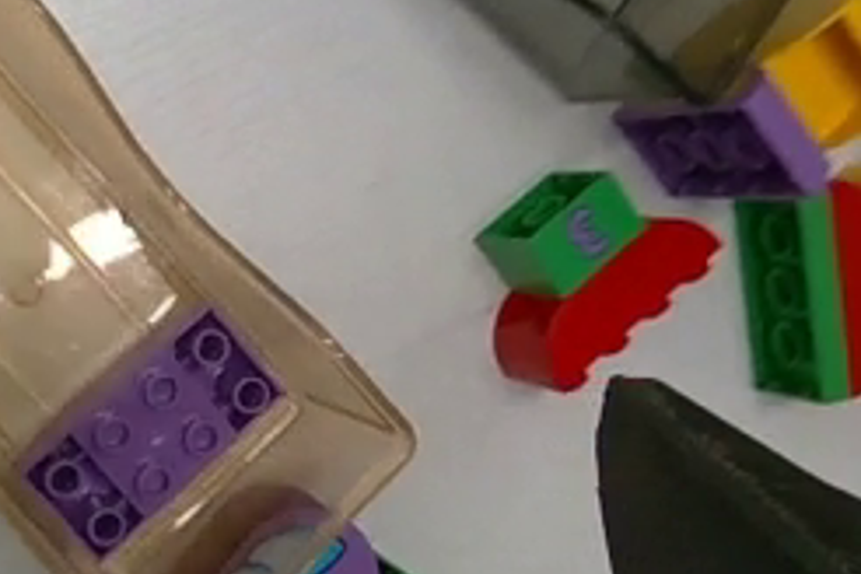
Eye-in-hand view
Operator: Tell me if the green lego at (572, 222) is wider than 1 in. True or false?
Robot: True.
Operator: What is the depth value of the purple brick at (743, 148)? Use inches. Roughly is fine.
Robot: Approx. 14 in.
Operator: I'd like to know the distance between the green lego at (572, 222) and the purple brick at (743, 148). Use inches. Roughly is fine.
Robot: Approx. 2 in.
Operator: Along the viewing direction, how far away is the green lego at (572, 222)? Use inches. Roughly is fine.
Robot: Approx. 14 in.
